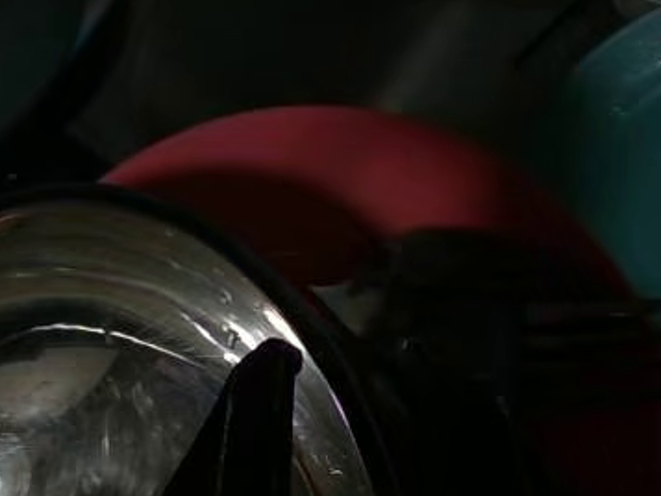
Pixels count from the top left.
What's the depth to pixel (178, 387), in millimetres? 142 mm
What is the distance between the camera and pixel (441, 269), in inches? 6.3 in
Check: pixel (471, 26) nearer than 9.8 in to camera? no
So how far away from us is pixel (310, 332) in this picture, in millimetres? 111 mm
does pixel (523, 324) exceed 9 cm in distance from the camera yes
